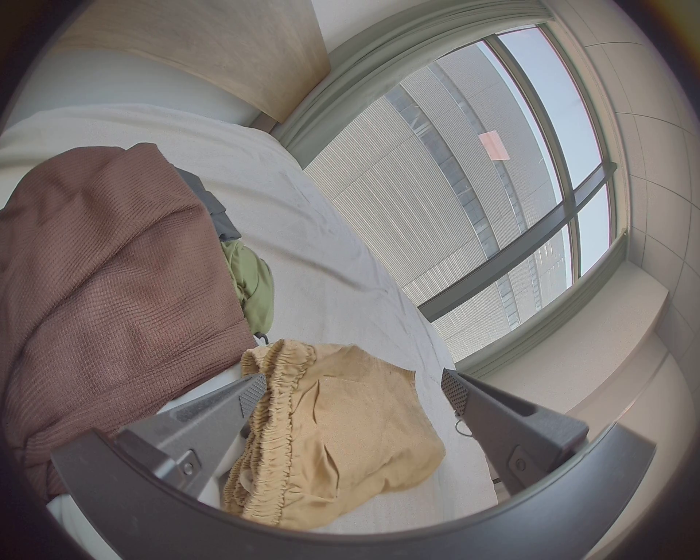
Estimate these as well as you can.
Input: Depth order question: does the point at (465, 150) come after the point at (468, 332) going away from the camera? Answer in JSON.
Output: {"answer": false}
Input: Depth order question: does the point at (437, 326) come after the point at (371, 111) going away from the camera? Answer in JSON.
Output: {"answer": true}
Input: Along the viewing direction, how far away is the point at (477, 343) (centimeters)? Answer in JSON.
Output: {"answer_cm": 150}
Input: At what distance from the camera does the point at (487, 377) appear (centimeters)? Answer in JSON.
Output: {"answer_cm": 149}
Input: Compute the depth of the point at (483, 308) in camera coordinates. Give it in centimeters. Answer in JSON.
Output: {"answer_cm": 136}
